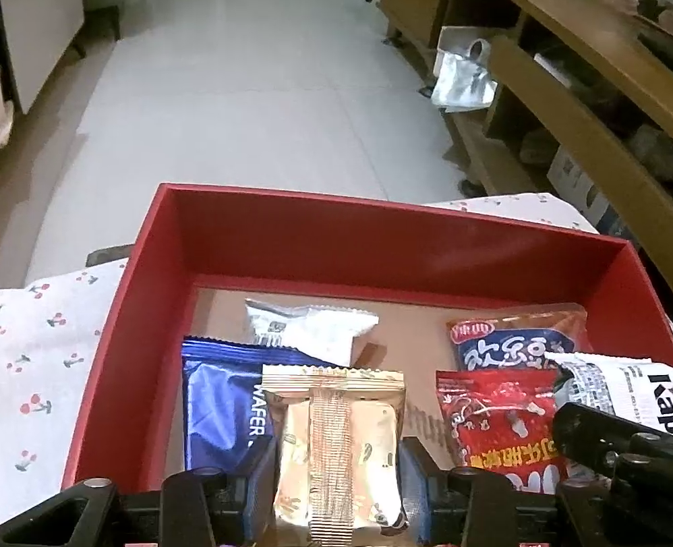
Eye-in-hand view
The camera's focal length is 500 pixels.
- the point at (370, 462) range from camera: 14.2 centimeters
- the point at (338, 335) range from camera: 24.9 centimeters
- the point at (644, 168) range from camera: 43.1 centimeters
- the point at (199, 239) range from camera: 28.4 centimeters
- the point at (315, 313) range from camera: 26.5 centimeters
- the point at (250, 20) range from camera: 149.7 centimeters
